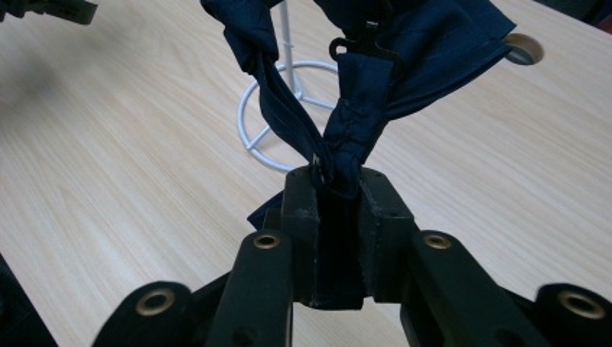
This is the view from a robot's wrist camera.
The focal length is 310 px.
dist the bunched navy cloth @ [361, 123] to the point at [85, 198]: 12.1 inches
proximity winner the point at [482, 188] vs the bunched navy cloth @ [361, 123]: the bunched navy cloth @ [361, 123]
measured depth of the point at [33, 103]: 13.6 inches
